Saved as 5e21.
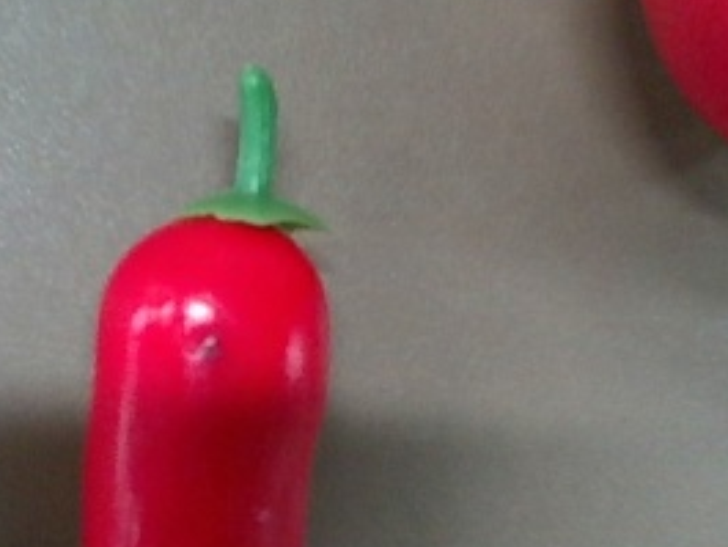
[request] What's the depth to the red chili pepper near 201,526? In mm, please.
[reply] 136 millimetres.
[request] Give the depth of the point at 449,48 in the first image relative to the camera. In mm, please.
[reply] 175 millimetres.
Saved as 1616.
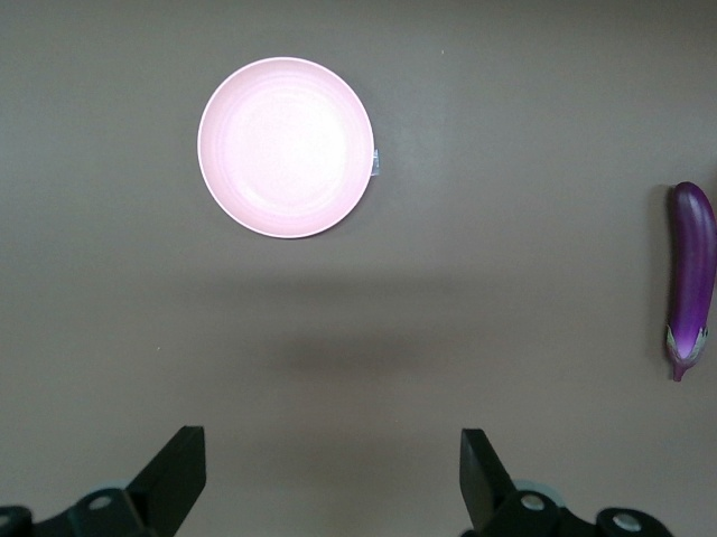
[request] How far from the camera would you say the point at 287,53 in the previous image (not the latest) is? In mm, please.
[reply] 166 millimetres.
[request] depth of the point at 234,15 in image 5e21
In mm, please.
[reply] 164 millimetres.
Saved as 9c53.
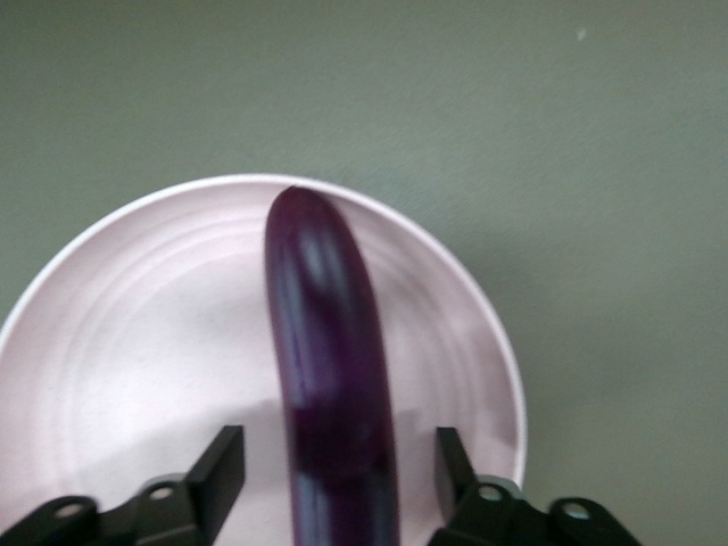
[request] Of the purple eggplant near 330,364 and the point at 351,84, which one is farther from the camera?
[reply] The point at 351,84.
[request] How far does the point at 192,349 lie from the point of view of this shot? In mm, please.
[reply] 176 millimetres.
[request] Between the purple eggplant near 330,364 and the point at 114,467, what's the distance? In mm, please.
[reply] 108 millimetres.
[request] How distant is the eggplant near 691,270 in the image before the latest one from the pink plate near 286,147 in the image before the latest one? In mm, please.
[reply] 502 millimetres.
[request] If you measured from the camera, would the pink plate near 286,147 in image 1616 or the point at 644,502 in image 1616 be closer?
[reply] The pink plate near 286,147 in image 1616.
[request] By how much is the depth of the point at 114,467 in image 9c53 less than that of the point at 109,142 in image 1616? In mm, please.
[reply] 331 millimetres.
